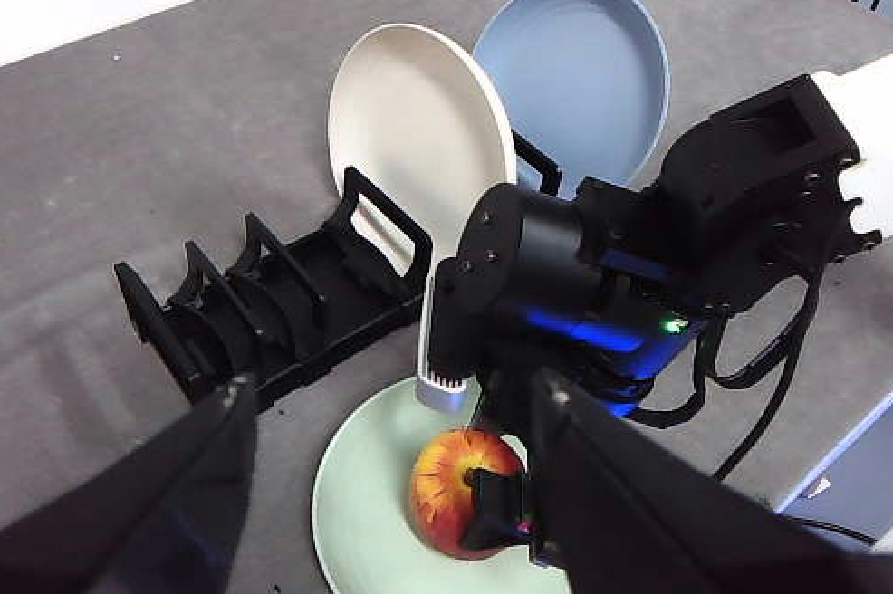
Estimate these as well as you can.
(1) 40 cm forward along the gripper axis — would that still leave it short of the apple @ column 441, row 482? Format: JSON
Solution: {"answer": false}
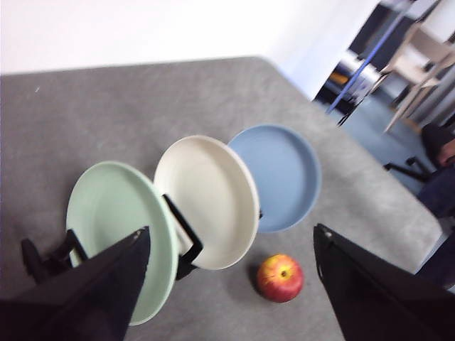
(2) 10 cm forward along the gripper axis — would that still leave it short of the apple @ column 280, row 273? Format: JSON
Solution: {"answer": true}
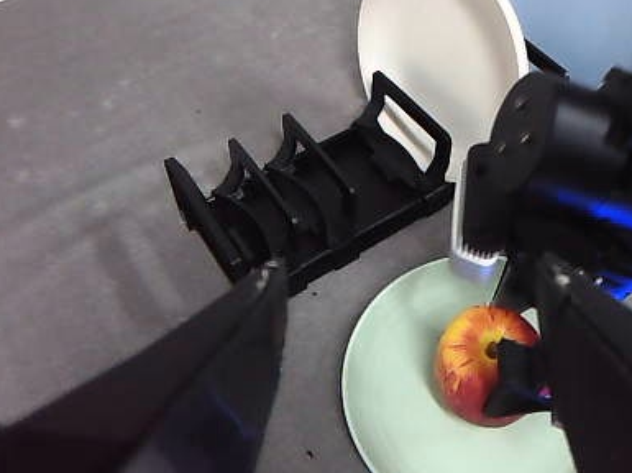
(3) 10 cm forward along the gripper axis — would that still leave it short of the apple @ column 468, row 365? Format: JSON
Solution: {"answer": true}
